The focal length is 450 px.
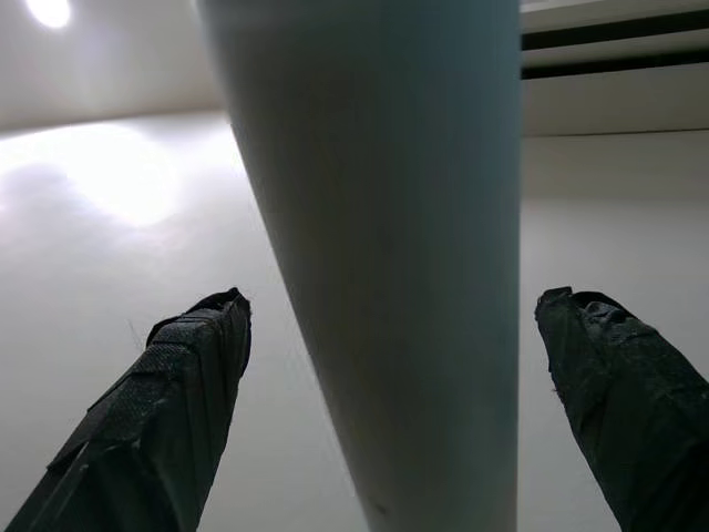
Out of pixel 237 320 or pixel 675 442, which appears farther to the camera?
pixel 237 320

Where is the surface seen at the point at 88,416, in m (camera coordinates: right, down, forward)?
(-0.038, 0.022, 0.064)

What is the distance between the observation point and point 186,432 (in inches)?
2.76

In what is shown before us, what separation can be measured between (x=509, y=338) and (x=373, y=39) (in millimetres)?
59

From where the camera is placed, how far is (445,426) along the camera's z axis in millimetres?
88

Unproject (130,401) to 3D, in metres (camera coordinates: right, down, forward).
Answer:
(-0.032, 0.020, 0.064)

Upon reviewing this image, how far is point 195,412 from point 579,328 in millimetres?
71

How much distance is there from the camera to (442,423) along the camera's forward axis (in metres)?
0.09

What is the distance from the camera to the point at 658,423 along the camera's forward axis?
0.211 feet

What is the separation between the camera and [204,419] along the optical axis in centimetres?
7.7

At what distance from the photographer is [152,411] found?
0.06 meters

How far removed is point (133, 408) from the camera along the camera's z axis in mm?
63

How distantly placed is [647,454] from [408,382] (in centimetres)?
3.7

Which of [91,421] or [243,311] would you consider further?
[243,311]

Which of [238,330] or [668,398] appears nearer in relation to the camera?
[668,398]

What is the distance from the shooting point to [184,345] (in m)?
0.08

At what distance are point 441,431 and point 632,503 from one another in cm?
3.2
